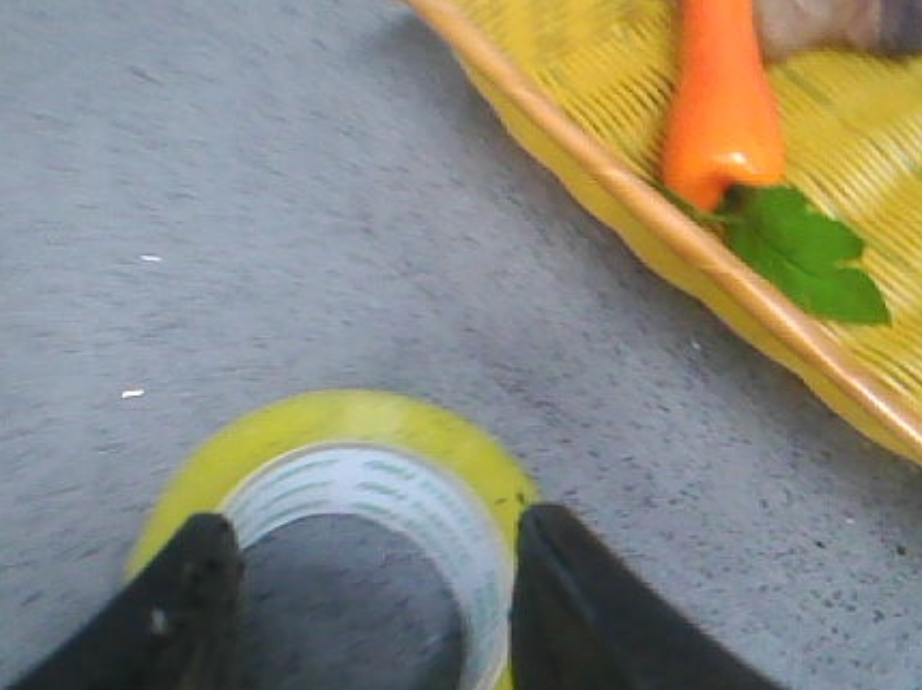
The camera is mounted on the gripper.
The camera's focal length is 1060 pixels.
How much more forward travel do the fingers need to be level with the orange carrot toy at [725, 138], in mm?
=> Looks like 270 mm.
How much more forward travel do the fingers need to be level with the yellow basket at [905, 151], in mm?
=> Looks like 329 mm.
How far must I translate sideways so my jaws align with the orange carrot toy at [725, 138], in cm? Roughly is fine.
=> Just about 13 cm to the right.
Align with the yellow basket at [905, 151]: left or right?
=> Right, that's it.
